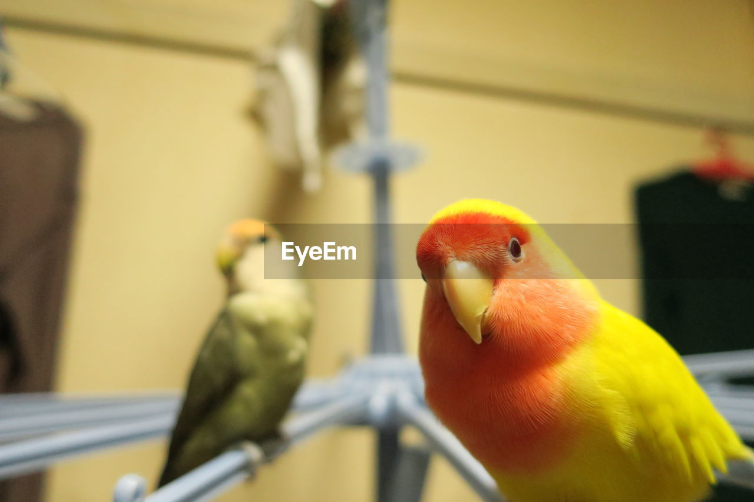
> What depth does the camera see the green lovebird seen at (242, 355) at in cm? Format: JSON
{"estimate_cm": 24.7}
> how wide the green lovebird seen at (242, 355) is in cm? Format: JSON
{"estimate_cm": 4.7}
